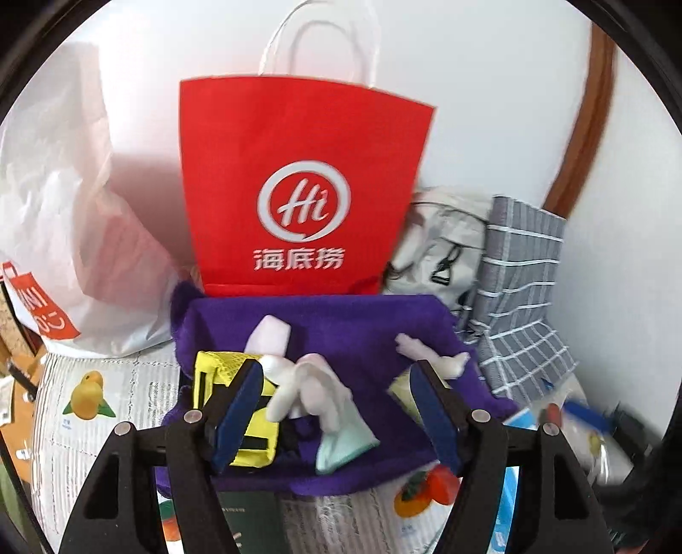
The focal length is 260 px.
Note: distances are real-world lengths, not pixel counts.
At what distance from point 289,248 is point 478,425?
23.7cm

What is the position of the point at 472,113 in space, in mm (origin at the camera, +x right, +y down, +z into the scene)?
(213, -288, 297)

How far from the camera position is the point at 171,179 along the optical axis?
10.41 inches

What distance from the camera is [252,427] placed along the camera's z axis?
190mm

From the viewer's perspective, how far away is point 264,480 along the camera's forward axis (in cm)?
16.6

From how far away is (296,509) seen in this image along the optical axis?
17.7cm

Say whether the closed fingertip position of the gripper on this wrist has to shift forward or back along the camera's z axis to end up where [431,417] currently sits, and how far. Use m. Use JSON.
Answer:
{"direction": "back", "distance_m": 0.047}

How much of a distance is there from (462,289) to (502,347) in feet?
0.38

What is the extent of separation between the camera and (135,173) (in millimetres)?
239

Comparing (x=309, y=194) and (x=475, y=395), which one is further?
(x=475, y=395)

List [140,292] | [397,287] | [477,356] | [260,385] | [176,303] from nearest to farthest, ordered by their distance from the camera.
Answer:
[260,385], [140,292], [176,303], [477,356], [397,287]

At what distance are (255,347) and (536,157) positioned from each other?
2.018ft

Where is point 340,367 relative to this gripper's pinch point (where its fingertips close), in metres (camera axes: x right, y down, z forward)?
(0.005, 0.047, 0.162)

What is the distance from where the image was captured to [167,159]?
245 millimetres

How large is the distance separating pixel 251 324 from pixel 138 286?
13.8 centimetres

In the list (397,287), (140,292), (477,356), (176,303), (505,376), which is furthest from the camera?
(397,287)

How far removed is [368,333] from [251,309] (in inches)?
5.80

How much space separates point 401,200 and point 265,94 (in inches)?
6.66

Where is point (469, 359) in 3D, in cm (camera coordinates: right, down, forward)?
(16.7, 8.0, 29.3)

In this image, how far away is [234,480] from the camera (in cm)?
16.2

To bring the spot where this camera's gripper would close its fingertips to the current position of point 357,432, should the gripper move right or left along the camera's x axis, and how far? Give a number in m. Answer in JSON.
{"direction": "right", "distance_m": 0.021}

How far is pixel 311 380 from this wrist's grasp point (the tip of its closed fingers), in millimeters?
56

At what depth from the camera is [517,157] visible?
36.8 cm

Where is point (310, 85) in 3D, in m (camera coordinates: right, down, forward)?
(-0.021, -0.166, 0.157)

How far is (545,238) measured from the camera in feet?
1.08

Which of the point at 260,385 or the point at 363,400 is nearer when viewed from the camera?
the point at 260,385

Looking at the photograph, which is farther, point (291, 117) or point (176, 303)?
point (176, 303)
